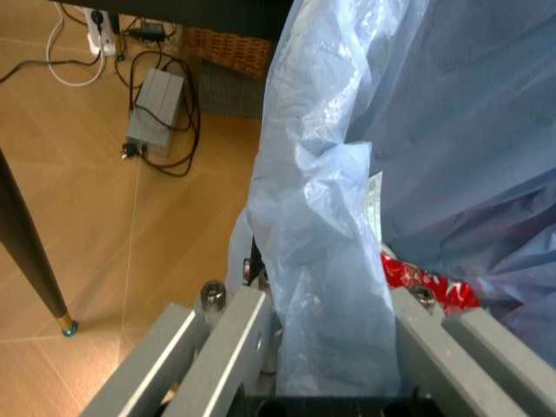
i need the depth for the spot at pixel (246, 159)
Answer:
approximately 1.044 meters
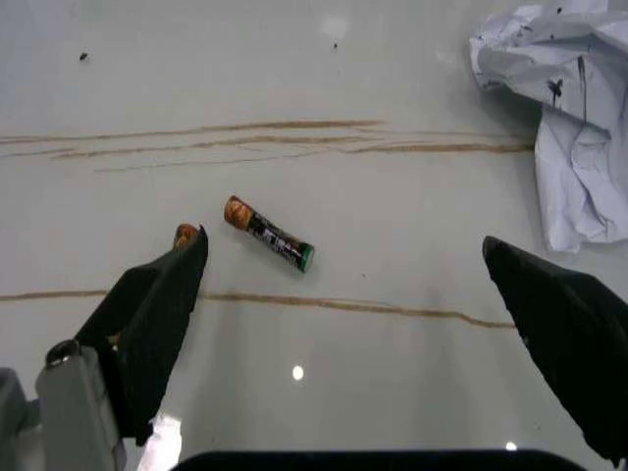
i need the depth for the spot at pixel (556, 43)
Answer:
approximately 0.158 meters
